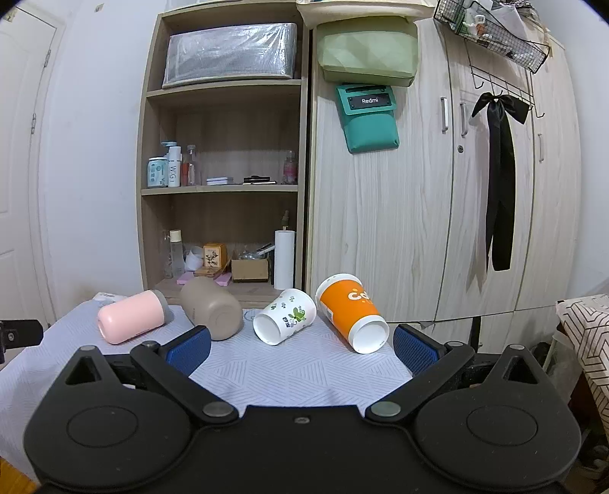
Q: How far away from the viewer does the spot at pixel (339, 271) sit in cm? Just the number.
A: 72.7
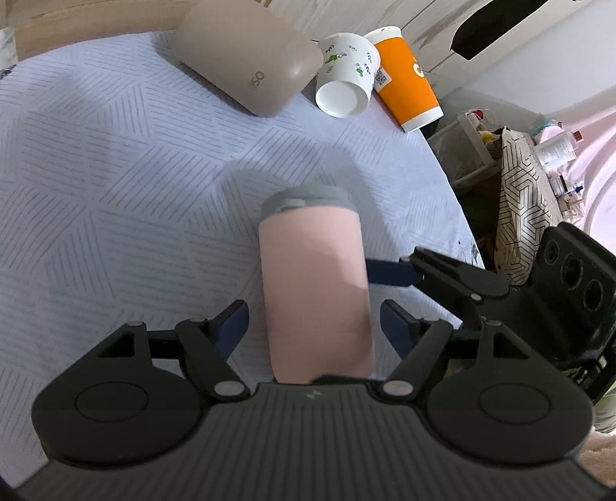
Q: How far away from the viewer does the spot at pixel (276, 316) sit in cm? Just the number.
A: 14.5
